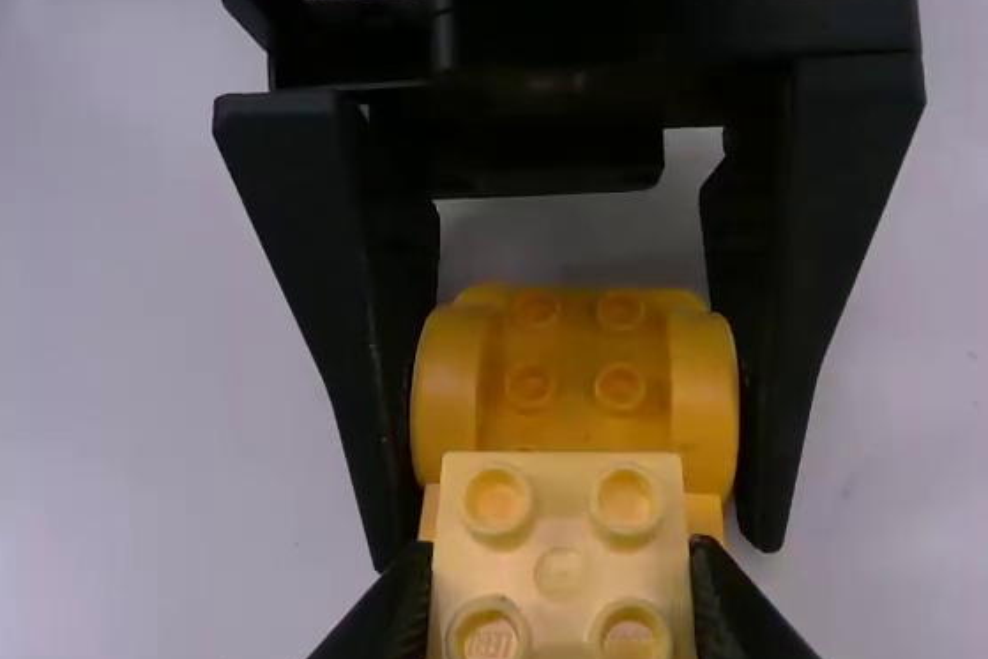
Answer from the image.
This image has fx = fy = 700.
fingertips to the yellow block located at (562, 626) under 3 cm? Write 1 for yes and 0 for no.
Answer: 1
